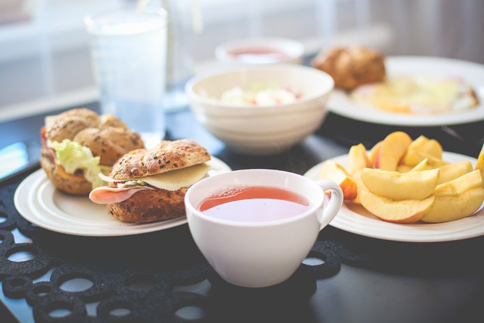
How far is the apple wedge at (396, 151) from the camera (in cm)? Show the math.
Endpoints: (402, 131), (381, 170)
Physical size ≈ 3.8 cm
Size in pixels = sqrt((402 - 381)^2 + (170 - 131)^2) = 44 px
Focal length ≈ 770 px
Depth = focal length * physical size / size in pixels = 770 * 3.8 / 44 = 66.5 cm
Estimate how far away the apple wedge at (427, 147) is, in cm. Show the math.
Endpoints: (411, 143), (442, 151)
Physical size ≈ 2.8 cm
Size in pixels = sqrt((442 - 411)^2 + (151 - 143)^2) = 32 px
Depth = focal length * physical size / size in pixels = 770 * 2.8 / 32 = 67.4 cm
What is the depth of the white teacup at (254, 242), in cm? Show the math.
Endpoints: (184, 204), (342, 204)
Physical size ≈ 11.1 cm
Size in pixels = 342 - 184 = 158 px
Depth = focal length * physical size / size in pixels = 770 * 11.1 / 158 = 54.1 cm
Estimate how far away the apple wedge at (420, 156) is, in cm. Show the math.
Endpoints: (402, 161), (446, 161)
Physical size ≈ 3.8 cm
Size in pixels = 446 - 402 = 44 px
Depth = focal length * physical size / size in pixels = 770 * 3.8 / 44 = 66.5 cm
